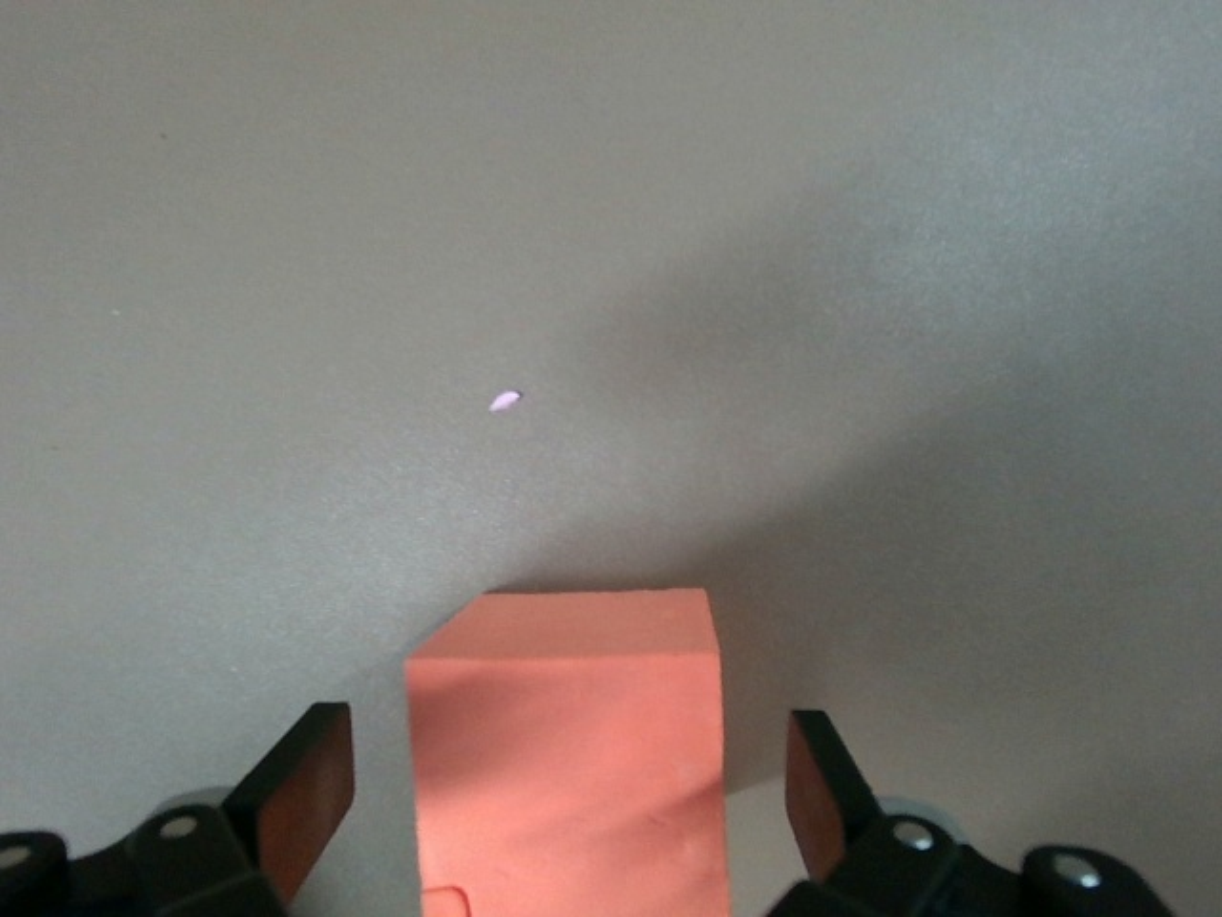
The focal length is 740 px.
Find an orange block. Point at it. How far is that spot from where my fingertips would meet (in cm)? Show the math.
Where the fingertips would meet: pixel (570, 746), depth ≈ 16.4 cm
Orange block: pixel (566, 711), depth ≈ 14.6 cm
Ahead = object depth - fingertip depth = 14.6 - 16.4 = -1.8 cm
Right of the fingertips ≈ 0.0 cm
Down from the fingertips ≈ -1.4 cm
Total distance = √(ahead² + right² + down²) = √((-1.8)² + 0.0² + (-1.4)²) = 2.3 cm
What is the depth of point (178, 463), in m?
0.209
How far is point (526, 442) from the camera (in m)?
0.203
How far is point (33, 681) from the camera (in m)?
0.214
